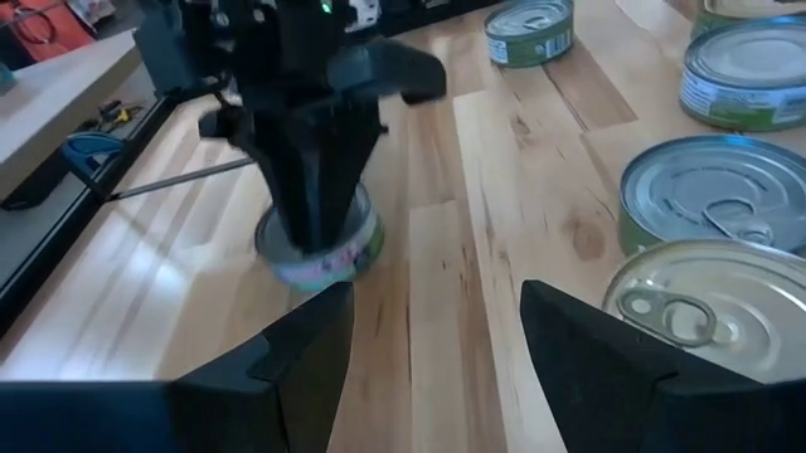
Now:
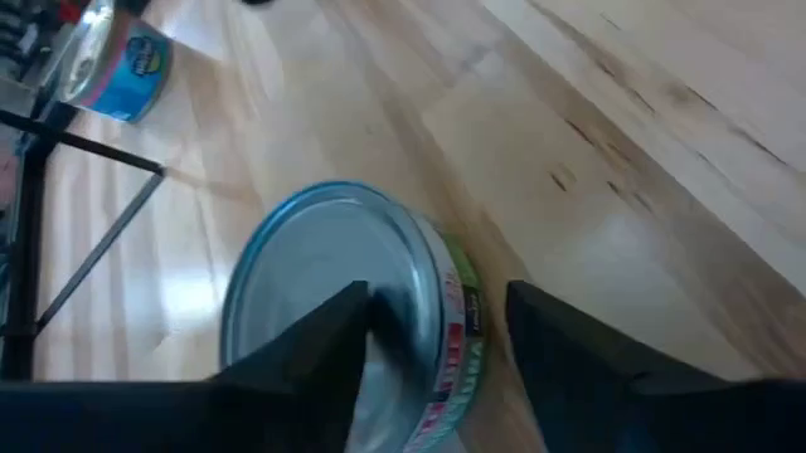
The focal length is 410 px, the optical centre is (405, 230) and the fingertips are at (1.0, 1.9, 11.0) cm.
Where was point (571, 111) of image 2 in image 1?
[466, 246]
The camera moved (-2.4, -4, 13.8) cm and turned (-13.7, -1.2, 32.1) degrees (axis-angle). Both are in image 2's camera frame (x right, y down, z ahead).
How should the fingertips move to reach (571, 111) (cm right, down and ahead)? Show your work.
Same point in image 1: (466, 246)
Lens distortion: small
With the camera's turn undone = (466, 246) rotated by (13.7, 1.2, -32.1) degrees = (448, 113)
Parallax in x = 448 - 571 = -123 px
Pixels from centre = 448 - 405 = 43 px
Depth = (focal length * move right - pixels from centre * move ahead) / parallax = (410 * (-2.4) - 43 * 13.8) / (-123) = (-984 - 593.4) / (-123) = -1577.4 / (-123) = 12.8 cm
Right of the camera = (x - centre x) * depth / focal length = (571 - 405) * 12.8 / 410 = 5.2 cm
Down from the camera = (y - centre y) * depth / focal length = (111 - 230) * 12.8 / 410 = -3.7 cm
From the fingertips = (right, down, depth) - fingertips = (5.2, -3.7, 12.8) - (1.0, 1.9, 11.0) = (4.2, -5.6, 1.8) cm
Would the fingertips close on that exact spot? no
